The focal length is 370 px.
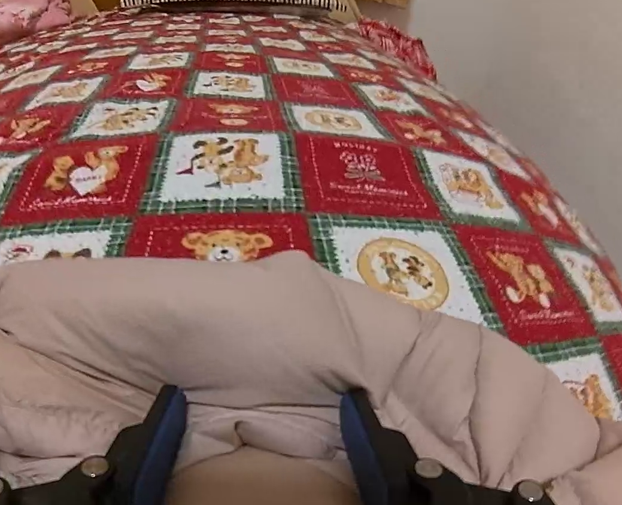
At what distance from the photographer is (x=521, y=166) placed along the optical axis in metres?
0.387

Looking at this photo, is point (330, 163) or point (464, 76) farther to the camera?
point (464, 76)

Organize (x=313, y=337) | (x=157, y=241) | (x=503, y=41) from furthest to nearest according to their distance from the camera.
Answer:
1. (x=503, y=41)
2. (x=157, y=241)
3. (x=313, y=337)

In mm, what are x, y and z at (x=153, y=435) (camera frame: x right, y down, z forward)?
(-38, 45, 77)

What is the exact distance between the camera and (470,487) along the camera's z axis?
0.229 ft

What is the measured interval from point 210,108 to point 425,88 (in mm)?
386

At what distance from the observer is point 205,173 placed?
0.710 feet

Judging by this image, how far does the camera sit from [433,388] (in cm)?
11.9

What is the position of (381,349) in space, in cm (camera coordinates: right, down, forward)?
(2.4, 3.2, 12.2)

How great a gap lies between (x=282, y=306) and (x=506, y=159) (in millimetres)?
375

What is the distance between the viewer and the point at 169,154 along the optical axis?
0.746 ft

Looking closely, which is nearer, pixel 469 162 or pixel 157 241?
pixel 157 241

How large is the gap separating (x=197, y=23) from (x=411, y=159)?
68.6cm

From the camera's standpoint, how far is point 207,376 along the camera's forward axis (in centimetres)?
10.7

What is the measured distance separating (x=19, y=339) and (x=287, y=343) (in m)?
0.096

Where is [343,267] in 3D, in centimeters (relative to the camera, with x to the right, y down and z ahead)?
(1.6, 0.7, 17.9)

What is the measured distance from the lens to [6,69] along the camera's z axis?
0.425 m

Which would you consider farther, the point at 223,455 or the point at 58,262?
the point at 58,262

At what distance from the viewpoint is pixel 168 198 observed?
0.631 ft

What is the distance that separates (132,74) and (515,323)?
1.434 feet

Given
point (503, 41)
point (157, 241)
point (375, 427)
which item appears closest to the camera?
point (375, 427)

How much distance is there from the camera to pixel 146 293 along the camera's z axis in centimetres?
10.9
